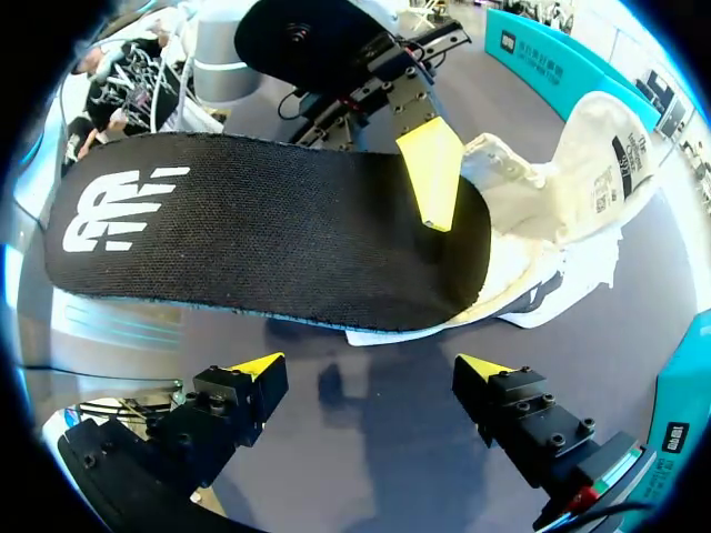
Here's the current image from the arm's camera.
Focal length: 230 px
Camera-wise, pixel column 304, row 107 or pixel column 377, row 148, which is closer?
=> Pixel column 304, row 107
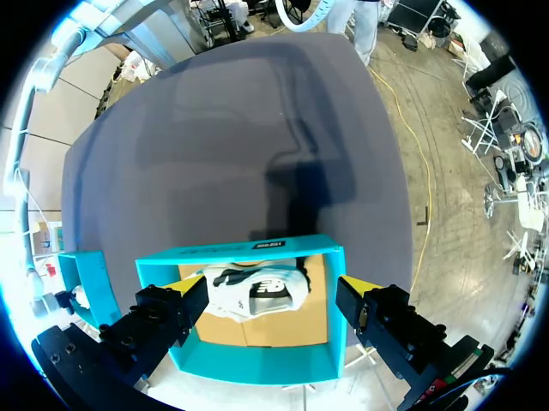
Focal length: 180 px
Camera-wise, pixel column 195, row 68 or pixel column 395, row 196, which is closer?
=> Pixel column 395, row 196
